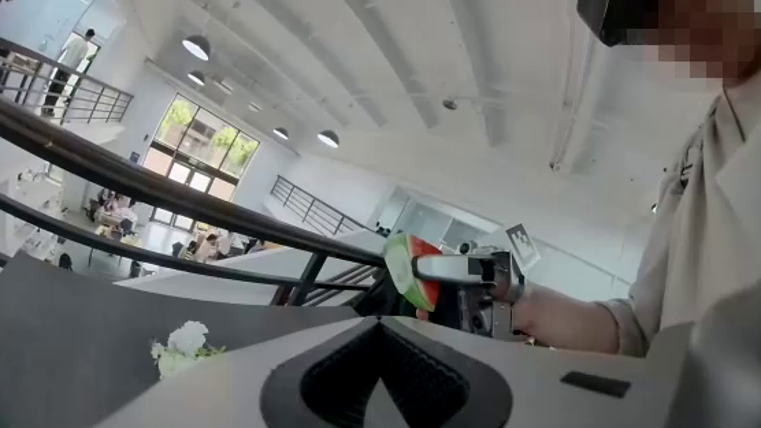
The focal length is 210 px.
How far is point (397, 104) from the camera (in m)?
4.061
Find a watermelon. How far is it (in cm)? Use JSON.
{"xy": [404, 272], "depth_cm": 20.7}
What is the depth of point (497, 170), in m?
3.440
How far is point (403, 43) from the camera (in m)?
2.498
